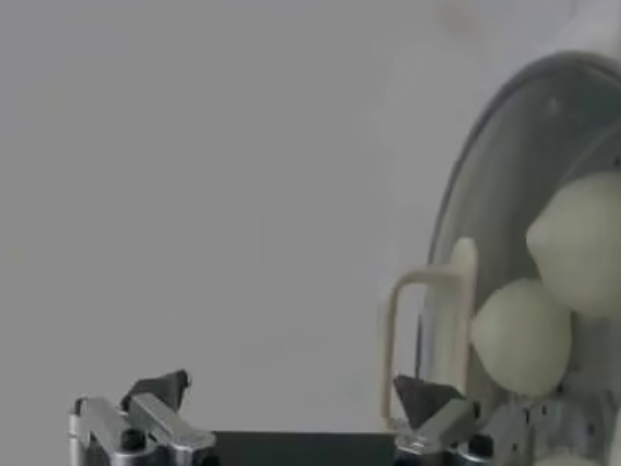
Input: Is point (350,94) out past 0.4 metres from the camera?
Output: yes
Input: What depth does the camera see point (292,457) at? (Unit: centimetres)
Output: about 15.8 centimetres
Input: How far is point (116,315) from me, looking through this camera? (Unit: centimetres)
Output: about 58.6 centimetres
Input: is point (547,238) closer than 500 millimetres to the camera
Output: yes
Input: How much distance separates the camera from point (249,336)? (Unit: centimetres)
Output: about 59.8 centimetres
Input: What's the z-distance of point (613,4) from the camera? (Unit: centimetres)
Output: about 26.8 centimetres
